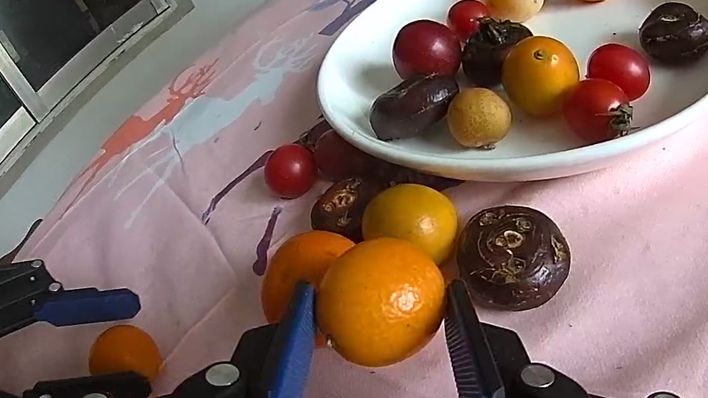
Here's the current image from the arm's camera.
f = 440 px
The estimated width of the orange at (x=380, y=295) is 3.5 centimetres.
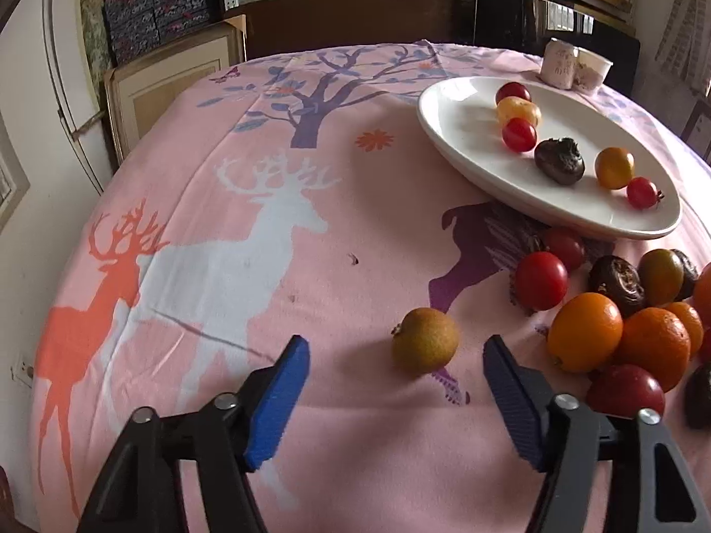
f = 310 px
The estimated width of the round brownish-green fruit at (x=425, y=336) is 2.6 centimetres.
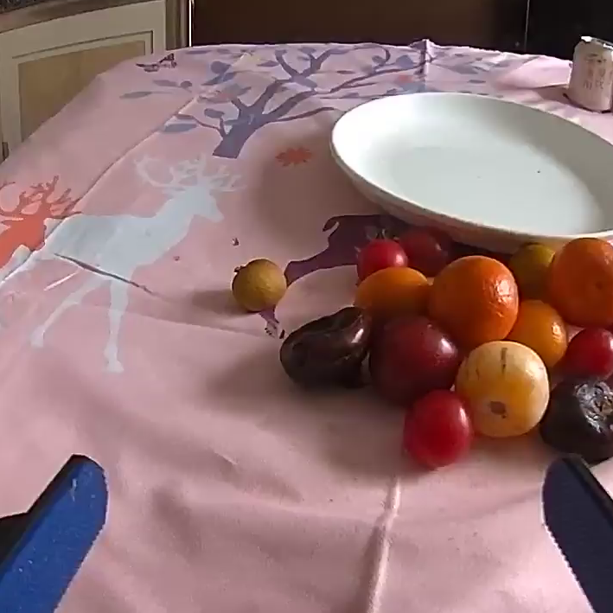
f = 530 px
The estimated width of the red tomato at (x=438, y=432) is 2.9 centimetres.
